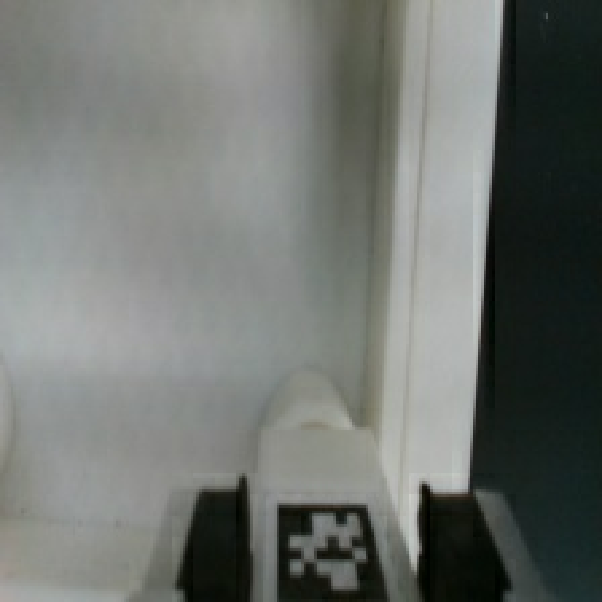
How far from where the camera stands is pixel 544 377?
0.157 meters

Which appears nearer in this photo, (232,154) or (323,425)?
(323,425)

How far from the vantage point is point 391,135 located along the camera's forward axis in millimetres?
128

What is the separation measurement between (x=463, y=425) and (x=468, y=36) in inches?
2.48

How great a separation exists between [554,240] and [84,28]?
0.166 meters

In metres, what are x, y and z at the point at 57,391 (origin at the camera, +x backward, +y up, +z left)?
(-0.143, -0.018, 0.083)

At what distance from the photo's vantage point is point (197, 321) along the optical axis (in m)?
0.145

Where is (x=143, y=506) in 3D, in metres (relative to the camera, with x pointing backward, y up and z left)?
(-0.147, -0.041, 0.056)

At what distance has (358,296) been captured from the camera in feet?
0.484

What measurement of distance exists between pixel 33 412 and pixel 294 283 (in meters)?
0.091

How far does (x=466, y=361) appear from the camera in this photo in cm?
12.5

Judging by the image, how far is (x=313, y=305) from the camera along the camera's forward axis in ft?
0.482

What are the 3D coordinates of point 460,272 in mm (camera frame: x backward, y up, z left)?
(-123, 4, -45)

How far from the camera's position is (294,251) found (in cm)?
14.5

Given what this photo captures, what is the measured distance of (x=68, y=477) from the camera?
145 millimetres

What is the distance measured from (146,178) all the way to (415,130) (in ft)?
0.282

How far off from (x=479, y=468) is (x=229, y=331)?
96 mm

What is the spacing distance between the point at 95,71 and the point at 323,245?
81 millimetres

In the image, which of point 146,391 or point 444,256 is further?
point 146,391

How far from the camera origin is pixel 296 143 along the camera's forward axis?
143mm
